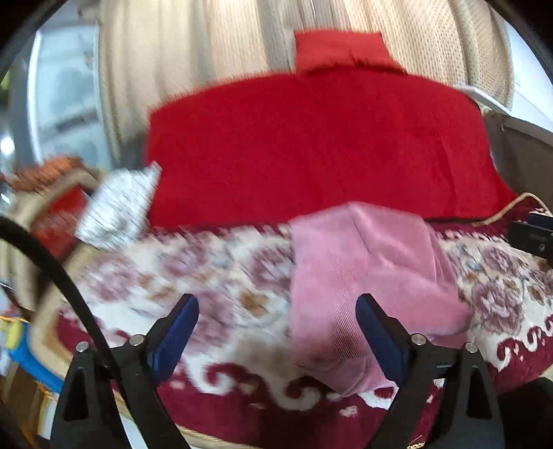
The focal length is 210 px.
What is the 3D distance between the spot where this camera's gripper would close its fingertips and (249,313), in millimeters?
179

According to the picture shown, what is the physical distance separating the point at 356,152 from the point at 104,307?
72.1cm

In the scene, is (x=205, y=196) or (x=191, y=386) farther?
(x=205, y=196)

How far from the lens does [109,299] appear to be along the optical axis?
334mm

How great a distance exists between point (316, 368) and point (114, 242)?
2.168 ft

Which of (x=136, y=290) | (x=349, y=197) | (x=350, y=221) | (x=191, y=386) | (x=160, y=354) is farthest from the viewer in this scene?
(x=349, y=197)

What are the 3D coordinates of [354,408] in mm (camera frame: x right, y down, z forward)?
(83, 181, 160)

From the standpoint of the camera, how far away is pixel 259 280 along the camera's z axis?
0.350m

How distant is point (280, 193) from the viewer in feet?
1.843

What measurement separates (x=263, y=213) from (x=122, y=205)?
47.4 cm

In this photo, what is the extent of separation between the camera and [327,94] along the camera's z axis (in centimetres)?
53.4

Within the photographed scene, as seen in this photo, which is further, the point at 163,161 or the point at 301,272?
the point at 163,161

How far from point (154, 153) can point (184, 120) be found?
17.0 centimetres

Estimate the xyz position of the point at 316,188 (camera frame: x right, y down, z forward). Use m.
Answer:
(0.107, -0.129, 0.545)

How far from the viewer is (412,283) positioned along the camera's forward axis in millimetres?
172

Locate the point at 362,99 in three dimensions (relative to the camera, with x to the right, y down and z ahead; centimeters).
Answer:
(26.6, -42.4, 50.9)

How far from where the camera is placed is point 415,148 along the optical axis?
479mm

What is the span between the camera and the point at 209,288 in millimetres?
336

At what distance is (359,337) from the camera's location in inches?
6.23

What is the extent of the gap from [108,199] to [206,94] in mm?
512

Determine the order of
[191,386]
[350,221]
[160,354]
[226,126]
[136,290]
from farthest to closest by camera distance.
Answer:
[226,126] → [136,290] → [350,221] → [191,386] → [160,354]

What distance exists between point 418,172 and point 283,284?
48.2 centimetres

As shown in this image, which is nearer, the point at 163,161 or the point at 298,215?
the point at 298,215

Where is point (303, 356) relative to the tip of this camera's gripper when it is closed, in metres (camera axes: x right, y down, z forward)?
(0.026, 0.075, 0.043)

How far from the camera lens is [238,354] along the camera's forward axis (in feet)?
0.769

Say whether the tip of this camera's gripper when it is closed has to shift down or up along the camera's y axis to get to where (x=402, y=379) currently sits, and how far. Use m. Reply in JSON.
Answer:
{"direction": "down", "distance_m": 0.018}

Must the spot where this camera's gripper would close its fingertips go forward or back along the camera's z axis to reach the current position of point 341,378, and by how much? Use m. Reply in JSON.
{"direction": "forward", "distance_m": 0.034}
